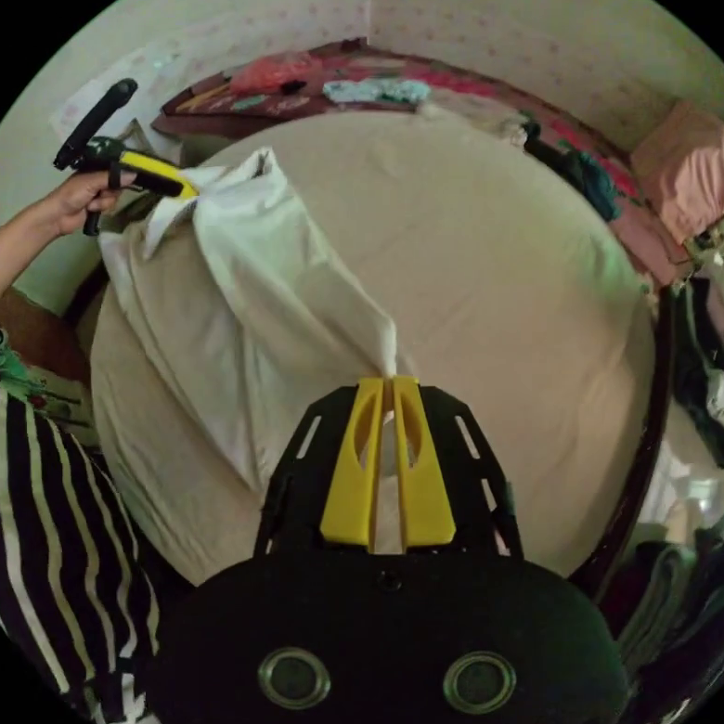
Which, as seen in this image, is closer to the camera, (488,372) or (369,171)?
(488,372)

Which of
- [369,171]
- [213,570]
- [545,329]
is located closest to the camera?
[213,570]

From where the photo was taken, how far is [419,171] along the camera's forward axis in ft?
1.199

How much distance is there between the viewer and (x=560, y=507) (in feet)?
0.685

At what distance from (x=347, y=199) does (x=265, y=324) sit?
0.219 m

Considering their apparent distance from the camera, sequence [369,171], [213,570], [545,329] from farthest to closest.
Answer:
[369,171], [545,329], [213,570]

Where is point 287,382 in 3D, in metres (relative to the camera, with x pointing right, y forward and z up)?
(-0.075, 0.257, -0.020)

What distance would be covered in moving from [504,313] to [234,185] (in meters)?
0.442

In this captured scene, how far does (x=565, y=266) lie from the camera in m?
0.309

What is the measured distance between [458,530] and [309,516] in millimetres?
39

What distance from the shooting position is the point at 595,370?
0.257m

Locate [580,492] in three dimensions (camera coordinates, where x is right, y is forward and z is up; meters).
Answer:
(0.255, 0.212, -0.150)

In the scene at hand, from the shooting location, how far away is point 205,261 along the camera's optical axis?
0.312m

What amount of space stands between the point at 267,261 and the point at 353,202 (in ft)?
0.484

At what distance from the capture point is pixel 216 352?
0.890 feet

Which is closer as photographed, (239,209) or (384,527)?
(384,527)

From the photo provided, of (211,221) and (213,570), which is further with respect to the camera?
(211,221)

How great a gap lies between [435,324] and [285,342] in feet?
0.528

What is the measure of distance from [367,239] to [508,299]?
0.627 feet

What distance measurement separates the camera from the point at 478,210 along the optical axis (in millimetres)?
339

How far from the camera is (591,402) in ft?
0.802

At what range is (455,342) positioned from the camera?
0.267m

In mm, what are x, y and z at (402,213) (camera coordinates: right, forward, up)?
(52, 328, 206)
